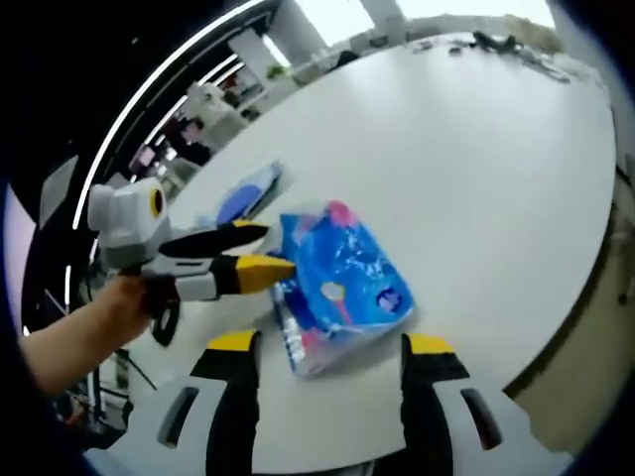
**Question:** Need the closer of the spot at 320,125 and the blue crinkled pack at pixel 337,289 to the camera.
**Answer:** The blue crinkled pack at pixel 337,289.

**Question:** depth from camera for the spot at 348,399
Use meters.
**Answer:** 0.116 m.

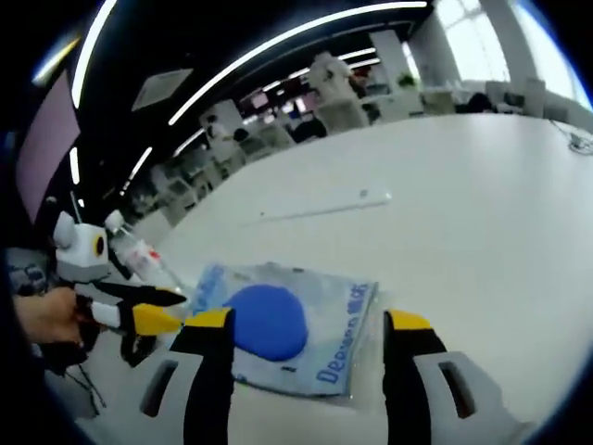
**Question:** Need the closer of the bottle at pixel 139,251 and the spot at 171,158 to the camera.
**Answer:** The bottle at pixel 139,251.

**Question:** depth from camera for the spot at 150,231
Use meters.
**Answer:** 1.556 m.

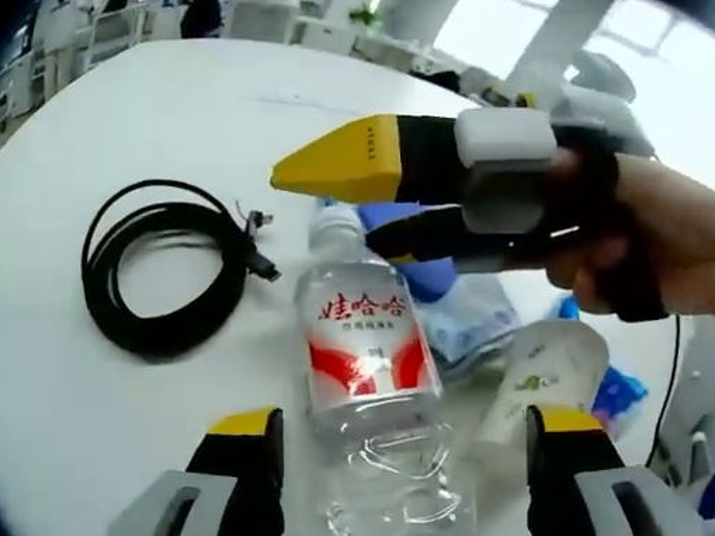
**Question:** Need the closer of the spot at 285,282 and the spot at 204,373 to the camera.
**Answer:** The spot at 204,373.

**Question:** depth from camera for the spot at 304,463
Use meters.
**Answer:** 0.112 m.

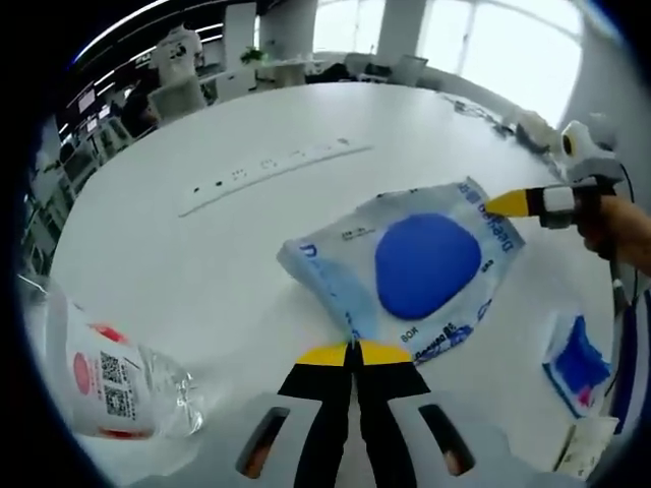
**Question:** Need the closer of the white table at pixel 183,264 and the spot at 165,210 to the camera.
**Answer:** The white table at pixel 183,264.

**Question:** depth from camera for the spot at 515,284
Use meters.
**Answer:** 0.181 m.

